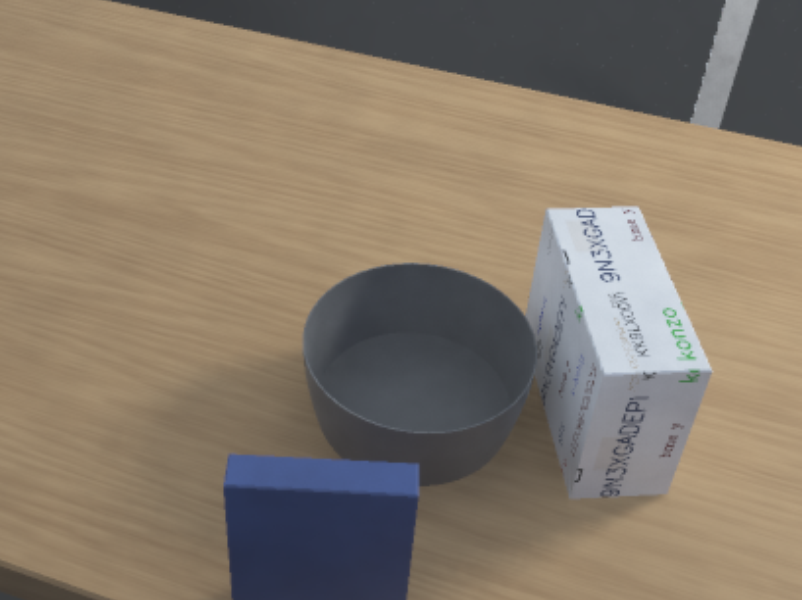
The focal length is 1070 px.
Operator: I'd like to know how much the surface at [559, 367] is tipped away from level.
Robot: Around 90 degrees.
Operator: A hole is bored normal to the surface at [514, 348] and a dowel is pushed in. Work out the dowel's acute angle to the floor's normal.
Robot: Around 82 degrees.
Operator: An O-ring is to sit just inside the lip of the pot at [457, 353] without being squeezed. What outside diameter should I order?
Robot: Around 0.123 metres.
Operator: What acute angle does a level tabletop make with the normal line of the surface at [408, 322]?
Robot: Around 14 degrees.
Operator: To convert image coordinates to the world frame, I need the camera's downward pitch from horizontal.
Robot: Around 44 degrees.
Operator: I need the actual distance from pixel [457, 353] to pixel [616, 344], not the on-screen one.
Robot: Around 0.137 metres.
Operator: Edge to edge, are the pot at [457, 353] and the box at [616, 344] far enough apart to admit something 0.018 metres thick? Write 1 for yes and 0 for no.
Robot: 0
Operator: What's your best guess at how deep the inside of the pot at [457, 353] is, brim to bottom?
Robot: Around 0.049 metres.
